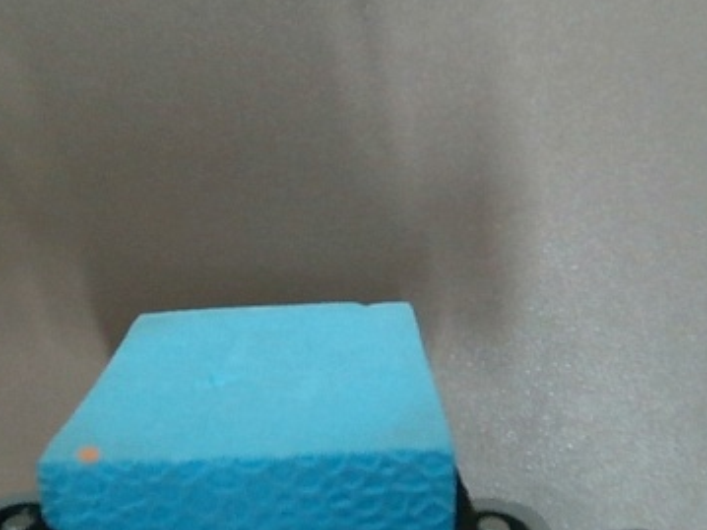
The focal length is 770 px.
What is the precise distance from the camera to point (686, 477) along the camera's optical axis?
0.603 feet

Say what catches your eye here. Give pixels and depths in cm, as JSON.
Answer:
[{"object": "light blue block", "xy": [260, 467], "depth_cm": 10.7}]

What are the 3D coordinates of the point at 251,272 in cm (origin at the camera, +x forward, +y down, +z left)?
(17.7, 0.2, 2.4)

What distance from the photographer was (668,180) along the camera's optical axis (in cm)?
16.5

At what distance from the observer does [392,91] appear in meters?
0.163

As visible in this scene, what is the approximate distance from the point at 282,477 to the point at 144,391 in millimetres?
32

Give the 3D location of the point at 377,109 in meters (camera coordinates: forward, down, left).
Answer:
(0.165, -0.034, -0.005)

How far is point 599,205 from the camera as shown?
16.8 centimetres

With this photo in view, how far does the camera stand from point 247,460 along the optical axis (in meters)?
0.107

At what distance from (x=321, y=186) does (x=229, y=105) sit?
0.027m

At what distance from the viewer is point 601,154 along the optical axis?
165 millimetres

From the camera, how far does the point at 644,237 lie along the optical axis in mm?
169

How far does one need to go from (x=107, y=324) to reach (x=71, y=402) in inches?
0.91

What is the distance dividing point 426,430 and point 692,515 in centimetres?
10.6

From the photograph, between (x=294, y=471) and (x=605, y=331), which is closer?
(x=294, y=471)

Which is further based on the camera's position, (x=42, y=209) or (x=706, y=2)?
(x=42, y=209)

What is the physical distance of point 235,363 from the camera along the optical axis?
0.137 meters
